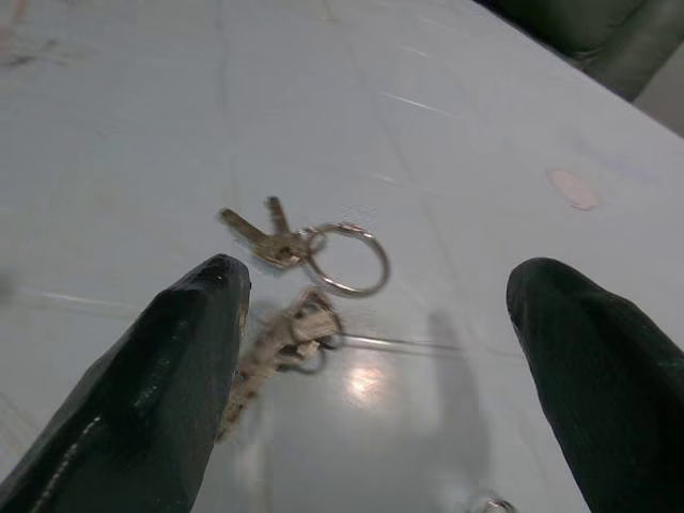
The estimated depth of pixel (254, 412) from the camera is 14.3 cm.
From the camera's viewpoint, the farther of pixel (600, 434) and pixel (251, 42) is pixel (251, 42).
The z-distance from the camera to pixel (300, 231) is 20.2 cm.
distance from pixel (254, 412) to pixel (251, 42) is roughly 27.0 cm
